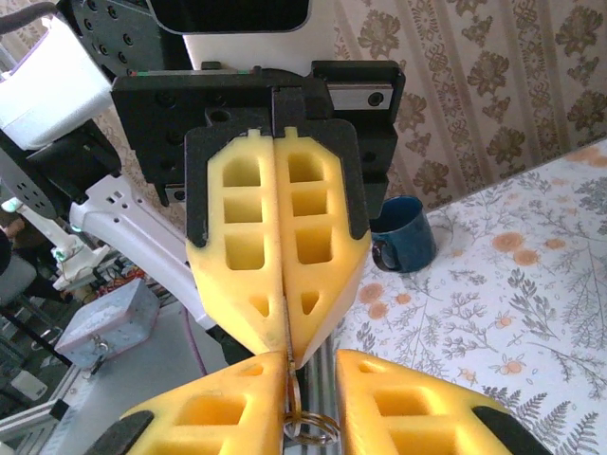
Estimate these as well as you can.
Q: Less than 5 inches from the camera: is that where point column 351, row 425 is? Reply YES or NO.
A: YES.
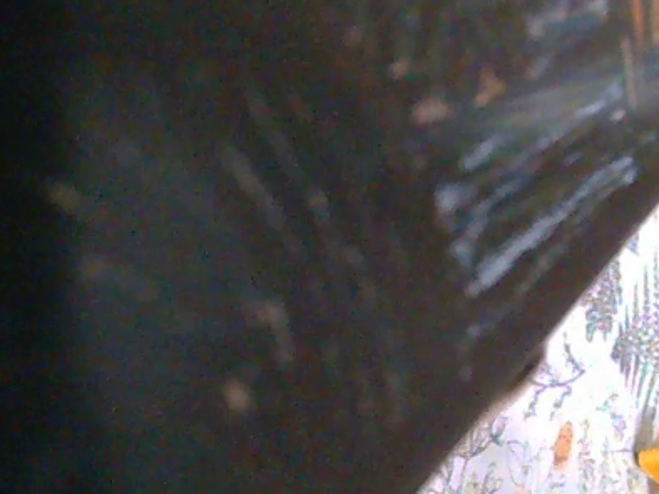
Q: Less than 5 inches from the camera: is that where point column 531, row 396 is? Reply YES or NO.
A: NO.
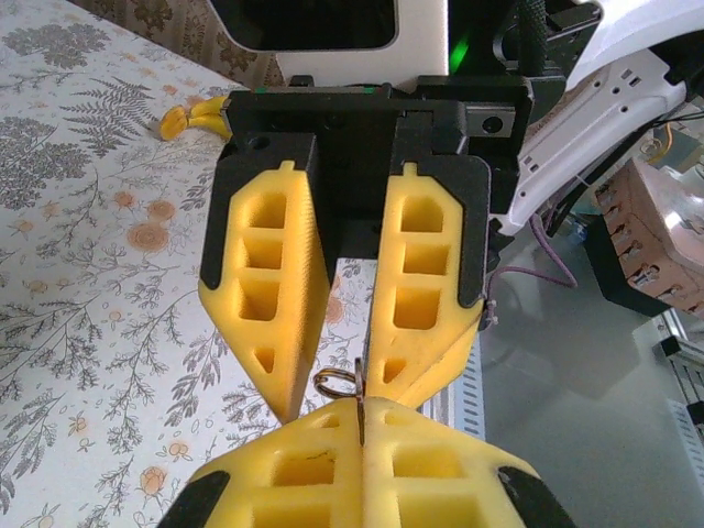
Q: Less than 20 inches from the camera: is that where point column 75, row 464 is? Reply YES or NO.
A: YES.
